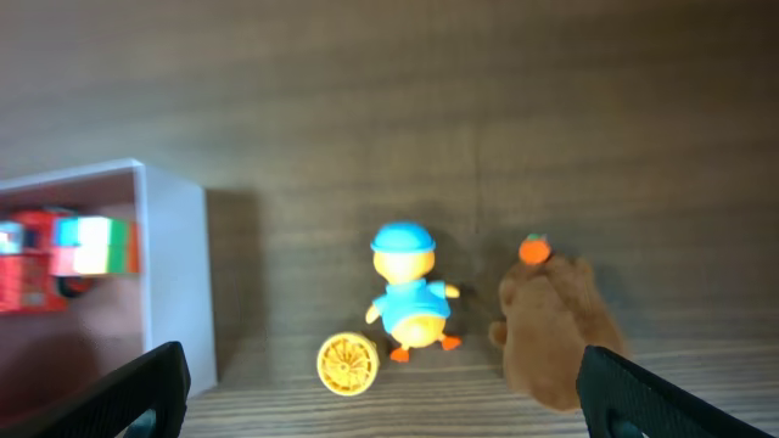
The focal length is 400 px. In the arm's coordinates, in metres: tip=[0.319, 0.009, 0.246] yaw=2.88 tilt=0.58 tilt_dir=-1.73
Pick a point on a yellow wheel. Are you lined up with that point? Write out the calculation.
Yellow wheel: pixel (347, 359)
Spot straight below the gripper: (407, 303)
Offset right in the image ~ -0.051 m
Offset up in the image ~ -0.048 m
Image right, in the arm's axes = (cos(yaw), sin(yaw)) = (cos(2.88), sin(2.88)) = (-0.966, 0.259)
Image up, in the arm's axes = (-sin(yaw), cos(yaw)) = (-0.259, -0.966)
Move = offset right * image right + offset up * image up = -0.051 * (-0.966, 0.259) + (-0.048) * (-0.259, -0.966) = (0.062, 0.033) m
Target = tip + move = (0.319, 0.009) + (0.062, 0.033) = (0.381, 0.042) m
Distance to move = sqrt(0.062**2 + 0.033**2) = 0.070 m
Lined up (within 0.02 m)? 0.070 >= 0.02, so no
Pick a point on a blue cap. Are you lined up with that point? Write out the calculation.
Blue cap: pixel (404, 236)
Spot straight below the gripper: (407, 303)
Offset right in the image ~ -0.002 m
Offset up in the image ~ 0.053 m
Image right, in the arm's axes = (cos(yaw), sin(yaw)) = (cos(2.88), sin(2.88)) = (-0.966, 0.259)
Image up, in the arm's axes = (-sin(yaw), cos(yaw)) = (-0.259, -0.966)
Move = offset right * image right + offset up * image up = -0.002 * (-0.966, 0.259) + 0.053 * (-0.259, -0.966) = (-0.012, -0.052) m
Target = tip + move = (0.319, 0.009) + (-0.012, -0.052) = (0.307, -0.043) m
Distance to move = sqrt((-0.012)**2 + (-0.052)**2) = 0.053 m
Lined up (within 0.02 m)? 0.053 >= 0.02, so no
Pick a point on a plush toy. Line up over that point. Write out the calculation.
Plush toy: pixel (553, 305)
Spot straight below the gripper: (407, 303)
Offset right in the image ~ 0.101 m
Offset up in the image ~ 0.000 m
Image right, in the arm's axes = (cos(yaw), sin(yaw)) = (cos(2.88), sin(2.88)) = (-0.966, 0.259)
Image up, in the arm's axes = (-sin(yaw), cos(yaw)) = (-0.259, -0.966)
Move = offset right * image right + offset up * image up = 0.101 * (-0.966, 0.259) + 0.000 * (-0.259, -0.966) = (-0.098, 0.026) m
Target = tip + move = (0.319, 0.009) + (-0.098, 0.026) = (0.221, 0.035) m
Distance to move = sqrt((-0.098)**2 + 0.026**2) = 0.101 m
Lined up to begin with (within 0.02 m)? 0.101 >= 0.02, so no
